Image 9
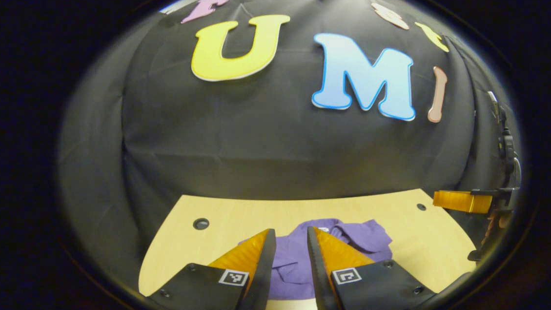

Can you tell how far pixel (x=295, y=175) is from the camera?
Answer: 555 mm
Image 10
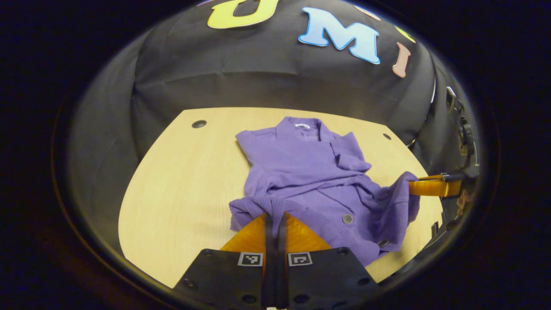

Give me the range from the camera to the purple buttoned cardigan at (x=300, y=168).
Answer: 309 mm
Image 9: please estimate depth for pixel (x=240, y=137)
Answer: 534 mm
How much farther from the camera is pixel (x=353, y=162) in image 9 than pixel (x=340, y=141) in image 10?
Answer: 129 mm
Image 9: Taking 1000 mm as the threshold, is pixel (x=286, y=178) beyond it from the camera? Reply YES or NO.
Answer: NO
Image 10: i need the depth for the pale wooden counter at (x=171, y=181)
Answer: 279 mm
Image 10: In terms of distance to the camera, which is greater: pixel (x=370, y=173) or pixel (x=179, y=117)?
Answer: Pixel (x=179, y=117)
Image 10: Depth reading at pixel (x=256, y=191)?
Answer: 261 mm
